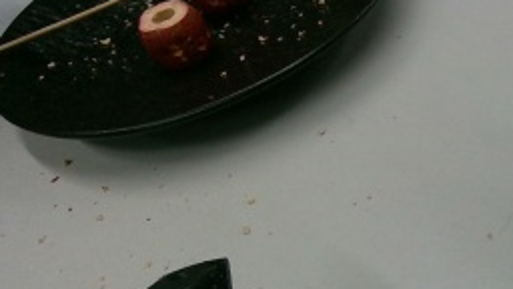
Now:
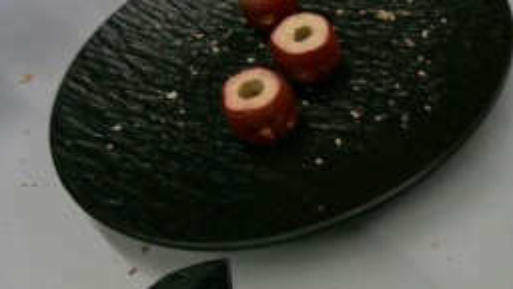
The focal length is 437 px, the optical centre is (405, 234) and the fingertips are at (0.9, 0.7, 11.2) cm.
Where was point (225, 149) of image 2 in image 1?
[145, 76]
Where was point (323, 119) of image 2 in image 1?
[234, 46]
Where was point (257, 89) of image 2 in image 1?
[169, 16]
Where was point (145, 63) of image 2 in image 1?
[85, 19]
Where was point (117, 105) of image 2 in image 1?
[54, 49]
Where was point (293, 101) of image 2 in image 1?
[203, 26]
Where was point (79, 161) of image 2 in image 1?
[11, 89]
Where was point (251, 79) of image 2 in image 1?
[165, 9]
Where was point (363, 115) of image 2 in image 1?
[268, 38]
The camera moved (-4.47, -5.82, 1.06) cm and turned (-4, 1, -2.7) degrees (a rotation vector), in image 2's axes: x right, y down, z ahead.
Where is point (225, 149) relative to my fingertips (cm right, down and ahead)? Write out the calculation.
In image 1: (145, 76)
Lens distortion: small
With the camera's turn undone = (145, 76) rotated by (4, -1, 2.7) degrees = (135, 26)
Shift in y = 26 − 149 = -123 px
Pixels from centre = 26 − 234 = -208 px
Depth = (focal length × move down − pixels from centre × move ahead) ÷ shift = (437 × (-5.82) − (-208) × 1.06) ÷ (-123) = (-2543.34 − (-220.48)) ÷ (-123) = -2322.86 ÷ (-123) = 18.9 cm
Right of the camera = (x − centre x) × depth ÷ focal length = (225 − 405) × 18.9 ÷ 437 = -7.8 cm
Down from the camera = (y − centre y) × depth ÷ focal length = (149 − 234) × 18.9 ÷ 437 = -3.7 cm
From the fingertips = (right, down, depth) − fingertips = (-7.8, -3.7, 18.9) − (0.9, 0.7, 11.2) = (-8.7, -4.4, 7.7) cm
Would closing now pinch that exact spot? no
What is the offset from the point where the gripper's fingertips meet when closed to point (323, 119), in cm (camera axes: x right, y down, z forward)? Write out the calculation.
In image 1: (234, 46)
Lens distortion: small
With the camera's turn undone = (234, 46) rotated by (4, -1, 2.7) degrees = (229, -1)
Shift in y = -1 − 119 = -120 px
Pixels from centre = -1 − 234 = -235 px
Depth = (focal length × move down − pixels from centre × move ahead) ÷ shift = (437 × (-5.82) − (-235) × 1.06) ÷ (-120) = (-2543.34 − (-249.1)) ÷ (-120) = -2294.24 ÷ (-120) = 19.1 cm
Right of the camera = (x − centre x) × depth ÷ focal length = (323 − 405) × 19.1 ÷ 437 = -3.6 cm
Down from the camera = (y − centre y) × depth ÷ focal length = (119 − 234) × 19.1 ÷ 437 = -5.0 cm
From the fingertips = (right, down, depth) − fingertips = (-3.6, -5.0, 19.1) − (0.9, 0.7, 11.2) = (-4.5, -5.7, 7.9) cm
Would closing now pinch that exact spot? no
